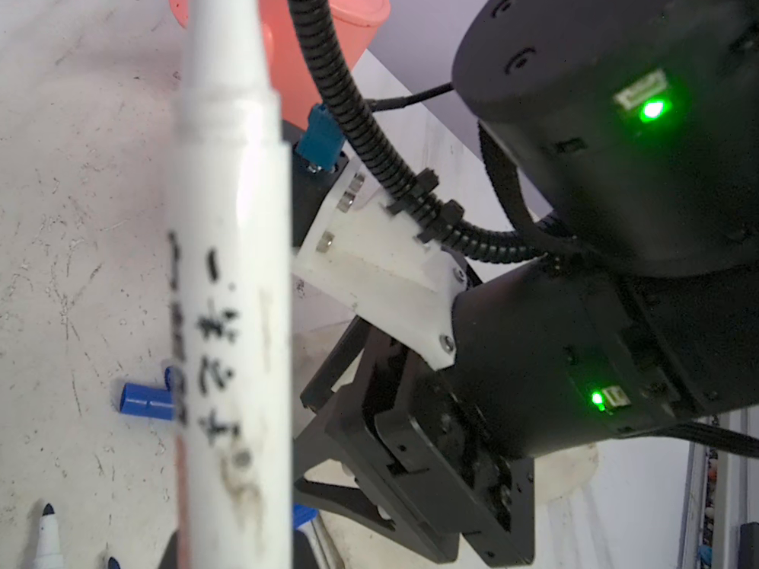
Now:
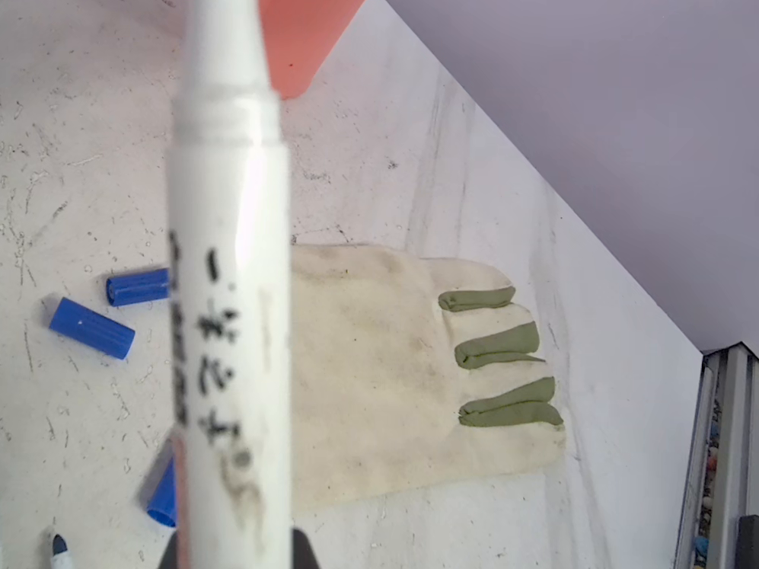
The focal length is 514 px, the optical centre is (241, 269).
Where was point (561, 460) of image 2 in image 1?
[562, 476]
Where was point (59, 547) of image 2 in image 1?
[113, 568]
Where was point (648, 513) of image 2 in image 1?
[649, 524]
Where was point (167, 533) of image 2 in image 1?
hidden
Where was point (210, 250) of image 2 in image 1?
moved
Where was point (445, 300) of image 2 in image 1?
hidden
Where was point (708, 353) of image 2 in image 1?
hidden
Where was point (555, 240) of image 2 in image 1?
hidden
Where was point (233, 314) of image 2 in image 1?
moved
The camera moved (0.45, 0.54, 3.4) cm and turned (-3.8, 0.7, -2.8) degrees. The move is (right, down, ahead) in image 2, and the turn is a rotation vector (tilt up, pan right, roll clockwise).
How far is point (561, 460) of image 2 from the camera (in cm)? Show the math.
Same point in image 1: (562, 476)
Lens distortion: small, but non-square pixels can throw off triangulation
Estimated depth ~ 32.4 cm
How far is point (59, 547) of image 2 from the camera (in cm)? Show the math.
Same point in image 1: (113, 568)
Lens distortion: small, but non-square pixels can throw off triangulation
Estimated depth ~ 17.8 cm
